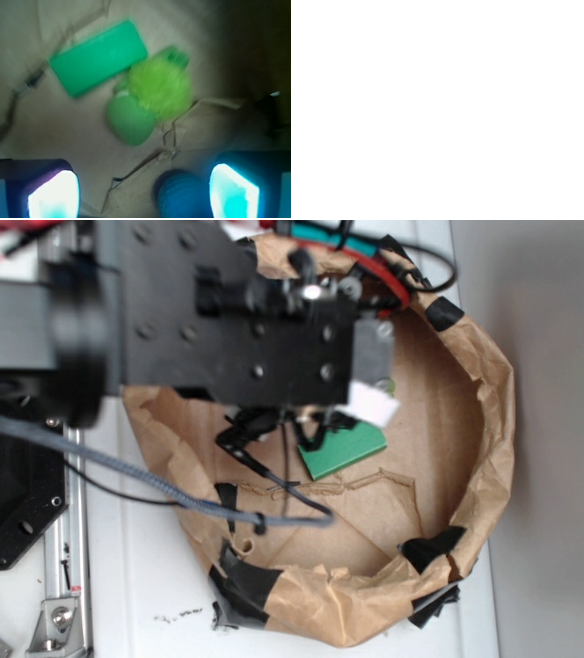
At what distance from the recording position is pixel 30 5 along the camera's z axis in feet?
0.354

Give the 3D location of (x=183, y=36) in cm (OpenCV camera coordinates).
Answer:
(3.0, -5.6, 13.4)

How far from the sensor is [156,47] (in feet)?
0.433

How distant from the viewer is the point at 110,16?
0.122 metres

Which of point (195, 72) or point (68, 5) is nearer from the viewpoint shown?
point (68, 5)

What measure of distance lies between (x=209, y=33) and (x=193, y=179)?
0.369 ft

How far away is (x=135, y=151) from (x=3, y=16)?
13.8cm

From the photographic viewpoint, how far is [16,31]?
10.7 centimetres

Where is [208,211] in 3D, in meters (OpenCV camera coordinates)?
(0.042, 0.068, 0.113)

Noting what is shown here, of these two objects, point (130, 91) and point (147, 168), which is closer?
point (130, 91)

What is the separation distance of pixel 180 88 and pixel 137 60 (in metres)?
0.035

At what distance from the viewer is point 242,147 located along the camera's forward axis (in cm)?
14.9

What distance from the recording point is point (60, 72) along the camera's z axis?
0.344 ft

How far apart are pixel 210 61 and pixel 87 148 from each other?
11.9cm

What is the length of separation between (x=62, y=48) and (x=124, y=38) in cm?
4.4

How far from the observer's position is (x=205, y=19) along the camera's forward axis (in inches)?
5.15

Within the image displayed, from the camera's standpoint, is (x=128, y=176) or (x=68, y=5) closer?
(x=68, y=5)

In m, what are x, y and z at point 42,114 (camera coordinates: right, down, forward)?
(-0.074, 0.004, 0.119)

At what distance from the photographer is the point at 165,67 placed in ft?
0.344

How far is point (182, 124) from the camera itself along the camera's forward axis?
0.144 m
